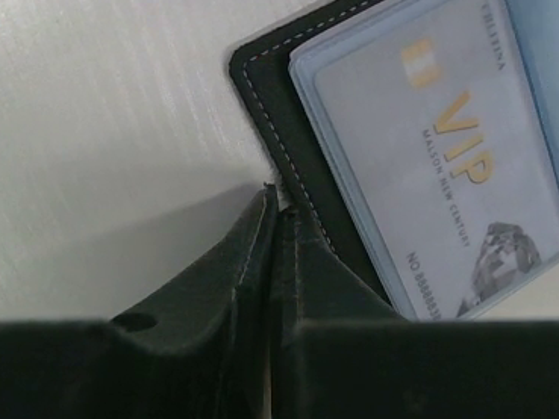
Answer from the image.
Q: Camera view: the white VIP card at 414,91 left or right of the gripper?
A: Going by the photo, right.
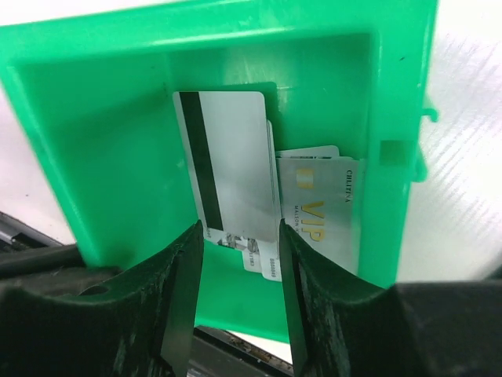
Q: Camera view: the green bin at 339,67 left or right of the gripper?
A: Going by the photo, right.
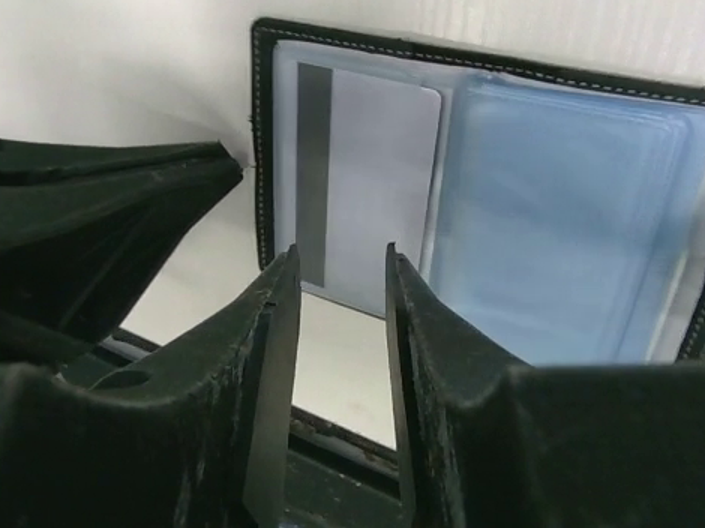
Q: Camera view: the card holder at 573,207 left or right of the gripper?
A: Going by the photo, right.
